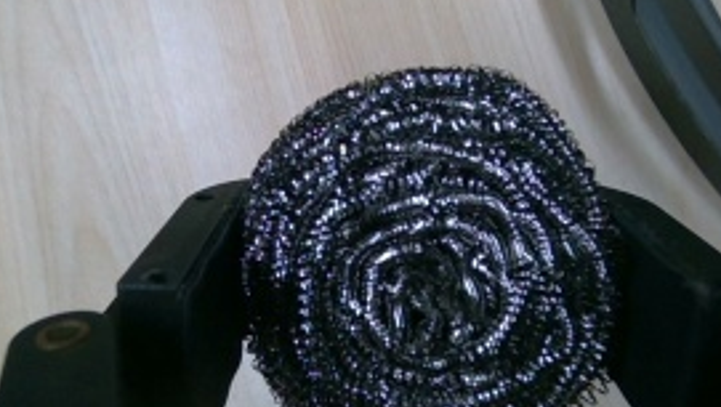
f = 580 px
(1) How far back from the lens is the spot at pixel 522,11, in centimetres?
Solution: approximately 16.3 cm
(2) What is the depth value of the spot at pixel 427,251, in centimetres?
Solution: approximately 7.3 cm
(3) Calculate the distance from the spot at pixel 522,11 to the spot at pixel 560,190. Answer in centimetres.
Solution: approximately 10.5 cm
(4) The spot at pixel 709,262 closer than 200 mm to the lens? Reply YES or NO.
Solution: YES
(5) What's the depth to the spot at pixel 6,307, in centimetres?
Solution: approximately 17.5 cm
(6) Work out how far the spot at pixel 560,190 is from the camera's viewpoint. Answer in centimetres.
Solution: approximately 7.4 cm
